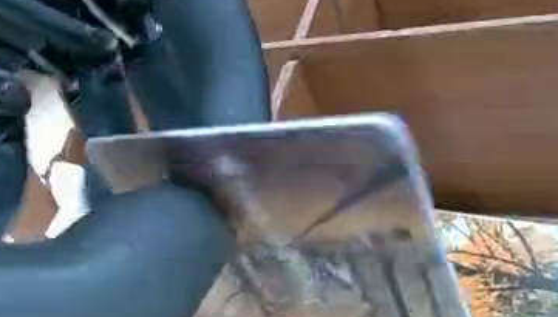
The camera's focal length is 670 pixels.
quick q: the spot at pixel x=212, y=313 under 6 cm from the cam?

Nope.

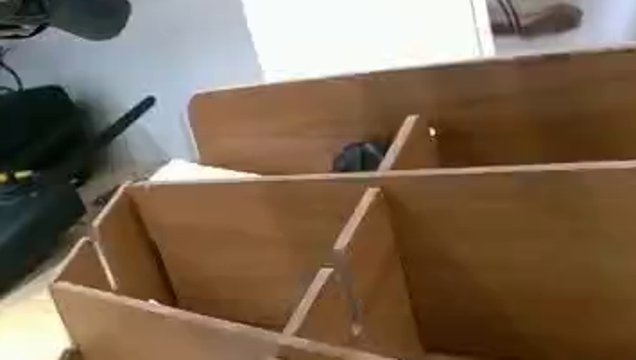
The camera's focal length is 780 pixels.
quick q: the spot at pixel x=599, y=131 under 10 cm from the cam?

Nope.

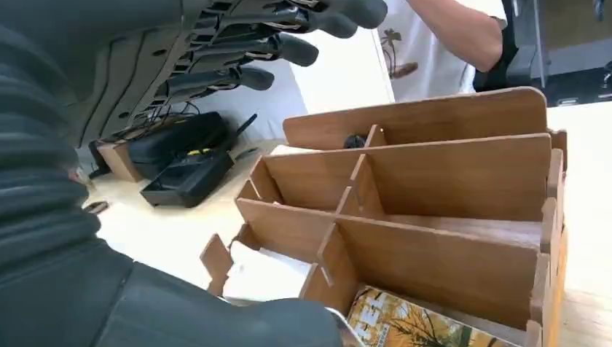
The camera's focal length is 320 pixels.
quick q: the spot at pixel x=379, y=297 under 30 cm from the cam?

Yep.

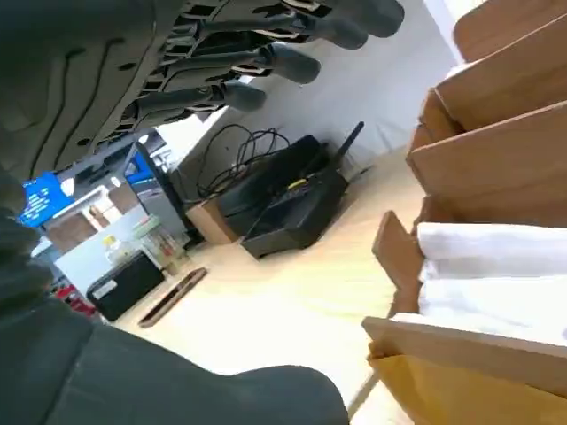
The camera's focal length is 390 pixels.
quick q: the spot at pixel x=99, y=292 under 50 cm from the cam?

Nope.

